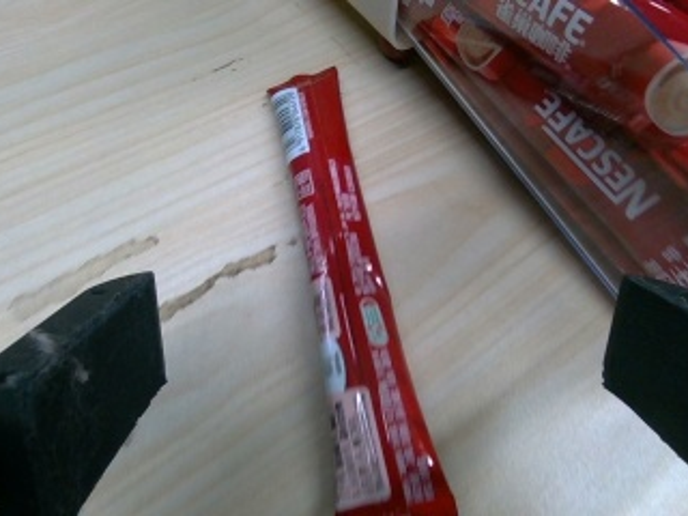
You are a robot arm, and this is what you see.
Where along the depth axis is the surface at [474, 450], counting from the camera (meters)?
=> 0.121
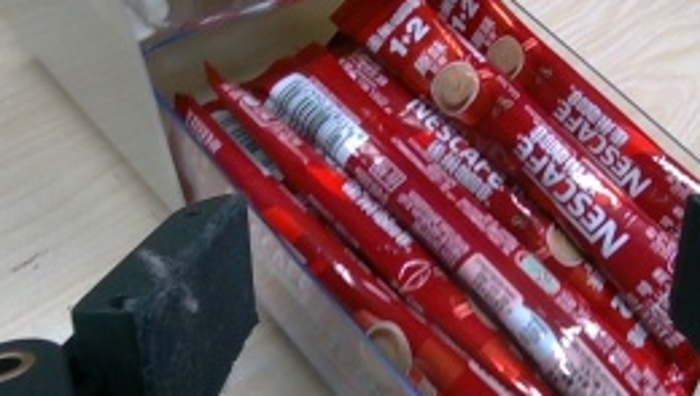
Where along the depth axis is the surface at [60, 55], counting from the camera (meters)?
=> 0.217
